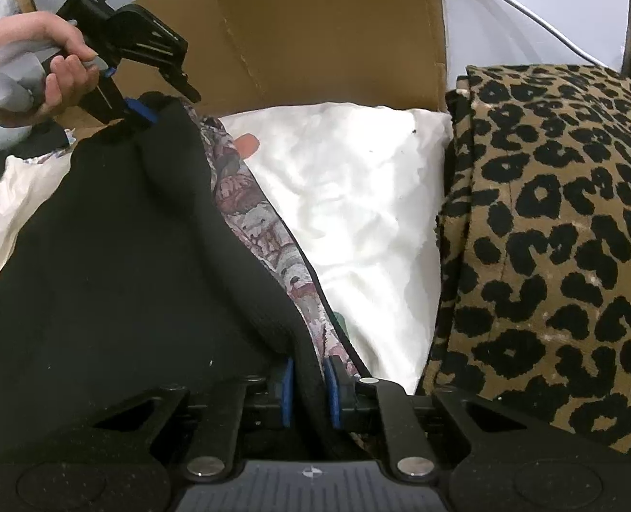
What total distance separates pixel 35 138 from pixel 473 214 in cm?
84.1

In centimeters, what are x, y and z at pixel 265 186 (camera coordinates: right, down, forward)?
(-4.2, -5.8, 29.2)

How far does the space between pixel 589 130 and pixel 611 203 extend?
0.179 feet

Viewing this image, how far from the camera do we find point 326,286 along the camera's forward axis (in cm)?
20.6

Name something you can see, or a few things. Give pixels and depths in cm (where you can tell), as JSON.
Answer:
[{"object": "black garment", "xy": [116, 264]}, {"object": "leopard-print garment", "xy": [572, 240], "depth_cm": 12.6}, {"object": "grey-pink patterned fabric", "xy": [260, 221], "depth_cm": 25.3}, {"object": "big open cardboard box", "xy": [317, 30], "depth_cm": 32.0}]

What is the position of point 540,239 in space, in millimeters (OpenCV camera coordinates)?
(95, -8, 130)

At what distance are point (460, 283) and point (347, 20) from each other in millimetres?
291

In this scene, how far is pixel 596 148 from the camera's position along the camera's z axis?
0.454ft

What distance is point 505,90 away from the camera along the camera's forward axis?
0.19m

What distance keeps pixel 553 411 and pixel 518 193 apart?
0.10 metres

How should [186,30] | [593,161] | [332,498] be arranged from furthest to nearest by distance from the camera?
1. [186,30]
2. [593,161]
3. [332,498]

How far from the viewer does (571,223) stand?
128 mm

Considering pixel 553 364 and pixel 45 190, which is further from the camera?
pixel 45 190

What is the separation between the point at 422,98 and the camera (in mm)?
339

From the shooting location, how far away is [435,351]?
0.508 feet

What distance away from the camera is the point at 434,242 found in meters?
0.20

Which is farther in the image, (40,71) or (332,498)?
(40,71)

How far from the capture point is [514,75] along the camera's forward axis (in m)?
0.21
